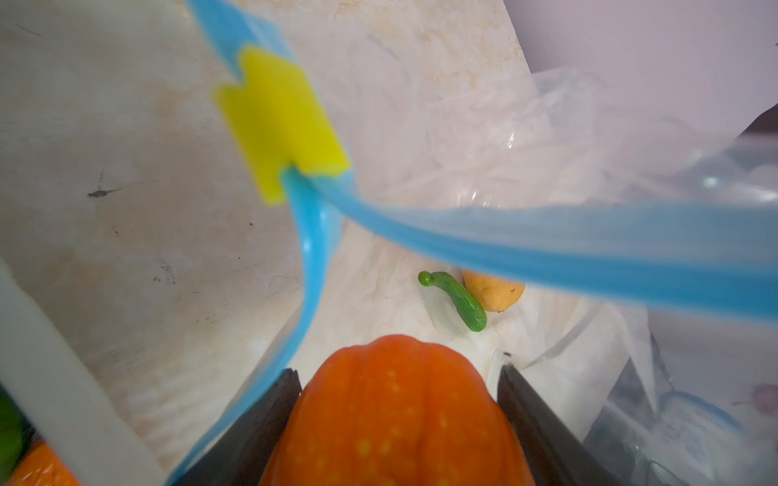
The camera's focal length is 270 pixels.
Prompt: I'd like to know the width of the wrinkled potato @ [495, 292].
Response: 3.2 cm

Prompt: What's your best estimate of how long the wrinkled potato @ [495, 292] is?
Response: 5.1 cm

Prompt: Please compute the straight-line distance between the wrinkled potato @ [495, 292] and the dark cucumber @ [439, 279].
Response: 5.5 cm

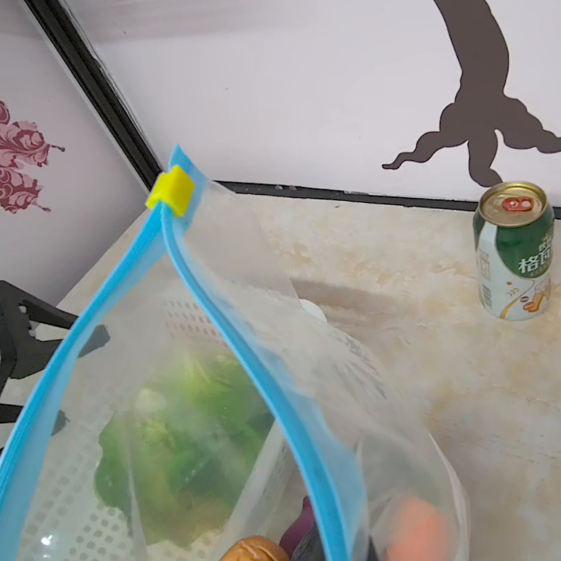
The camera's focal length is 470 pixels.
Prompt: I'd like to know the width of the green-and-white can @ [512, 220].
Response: 6.1 cm

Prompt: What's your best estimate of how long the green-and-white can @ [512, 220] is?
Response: 11.7 cm

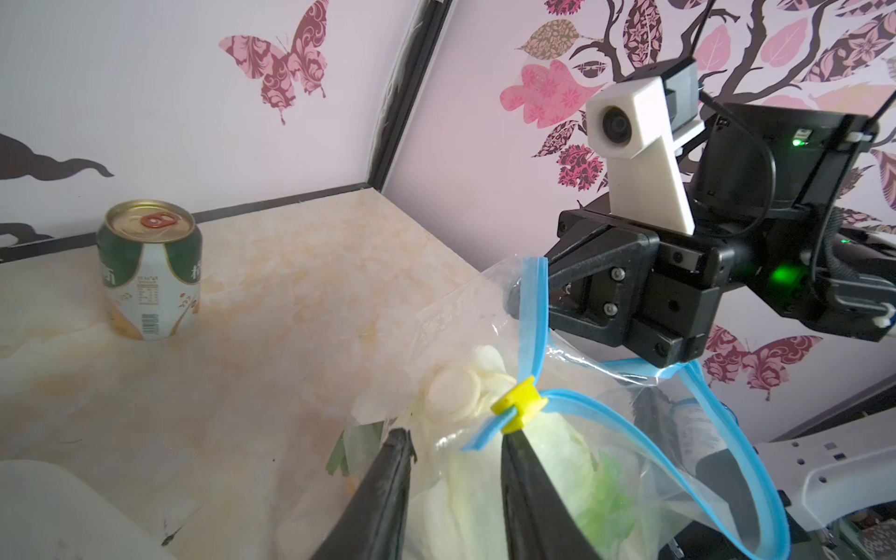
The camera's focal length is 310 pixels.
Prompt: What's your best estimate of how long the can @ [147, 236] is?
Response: 12.0 cm

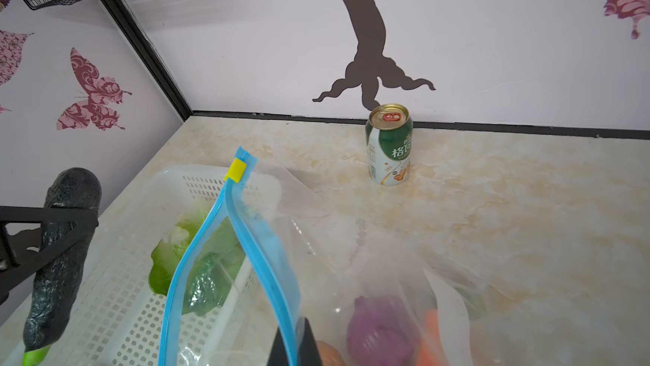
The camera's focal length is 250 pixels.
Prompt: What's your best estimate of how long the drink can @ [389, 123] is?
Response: 11.8 cm

